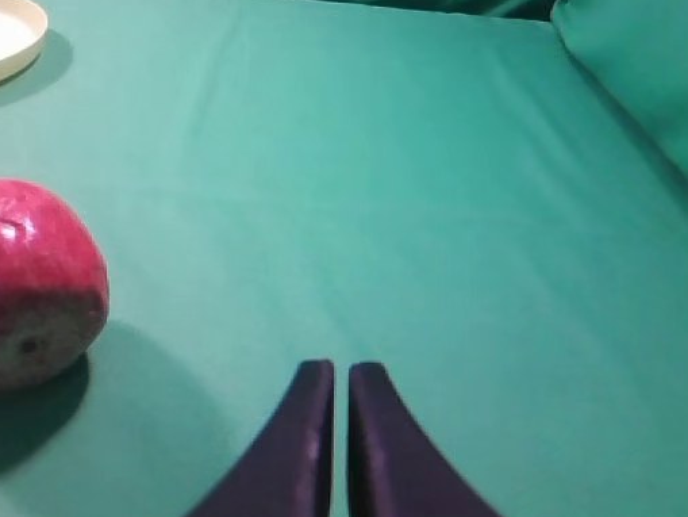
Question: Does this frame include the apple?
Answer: Yep.

